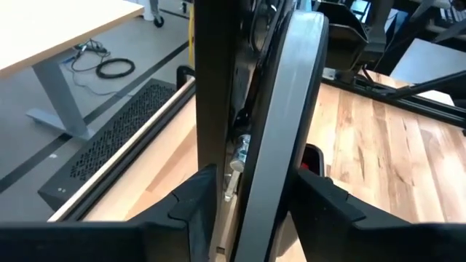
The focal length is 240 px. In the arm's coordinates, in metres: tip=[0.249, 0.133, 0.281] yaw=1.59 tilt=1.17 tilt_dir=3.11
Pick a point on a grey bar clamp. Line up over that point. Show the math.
Grey bar clamp: at (280, 124)
Where the gripper would land: (256, 174)
Offset right in the picture ≈ 0.001 m
Offset up in the picture ≈ -0.009 m (measured parallel to the ground, though from here the point appears above the landing spot)
Picture right, in the arm's axes = (cos(yaw), sin(yaw)) = (cos(1.59), sin(1.59)) = (-0.019, 1.000)
Picture up, in the arm's axes = (-sin(yaw), cos(yaw)) = (-1.000, -0.019)
Move = offset right × picture right + offset up × picture up = 0.001 × (-0.019, 1.000) + (-0.009) × (-1.000, -0.019) = (0.009, 0.001) m
Goal = tip + move = (0.249, 0.133) + (0.009, 0.001) = (0.258, 0.134) m
Distance to move = √(0.009² + 0.001²) = 0.009 m
Lined up already (within 0.02 m)? 0.009 < 0.02, so yes
